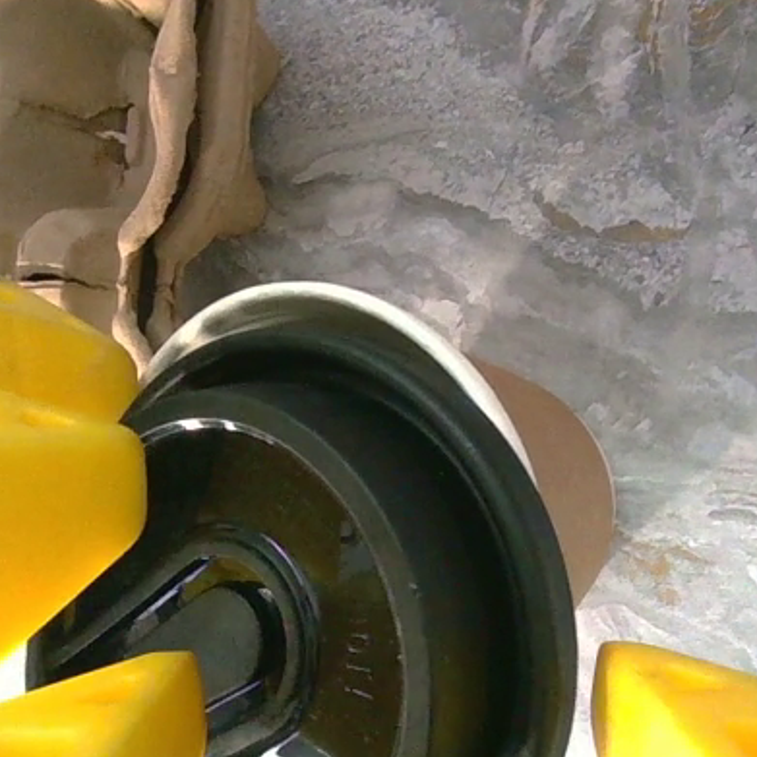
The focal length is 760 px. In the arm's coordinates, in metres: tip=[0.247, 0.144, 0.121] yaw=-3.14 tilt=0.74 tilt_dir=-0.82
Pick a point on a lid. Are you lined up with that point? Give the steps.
Lid: pixel (351, 574)
Going straight down, the gripper lands at: (398, 684)
Offset right in the image ≈ -0.004 m
Offset up in the image ≈ 0.014 m
Image right, in the arm's axes = (cos(yaw), sin(yaw)) = (cos(-3.14), sin(-3.14)) = (-1.000, -0.002)
Image up, in the arm's axes = (-sin(yaw), cos(yaw)) = (0.002, -1.000)
Move = offset right × image right + offset up × image up = -0.004 × (-1.000, -0.002) + 0.014 × (0.002, -1.000) = (0.004, -0.014) m
New position = tip + move = (0.247, 0.144) + (0.004, -0.014) = (0.251, 0.130) m
Distance to move = √(0.004² + (-0.014)²) = 0.015 m
Lined up (within 0.02 m)? 0.015 < 0.02, so yes
